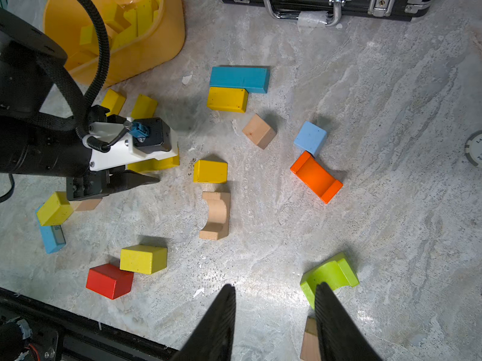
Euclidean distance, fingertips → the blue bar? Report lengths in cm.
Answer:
28.1
